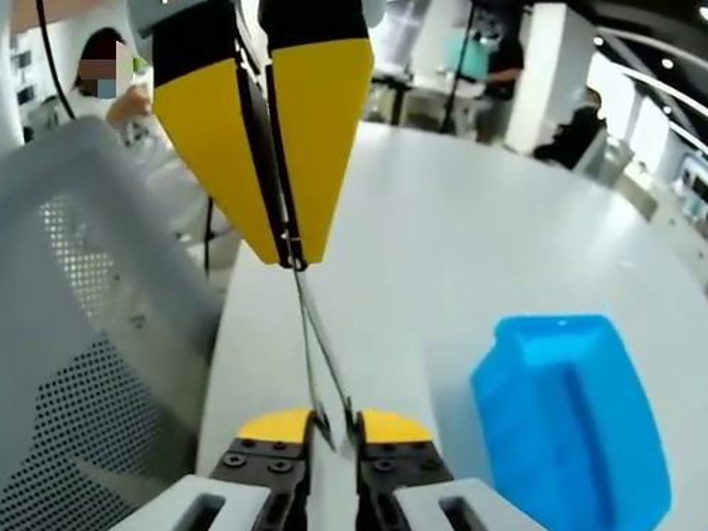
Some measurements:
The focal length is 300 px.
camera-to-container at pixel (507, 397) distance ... 0.140 meters.
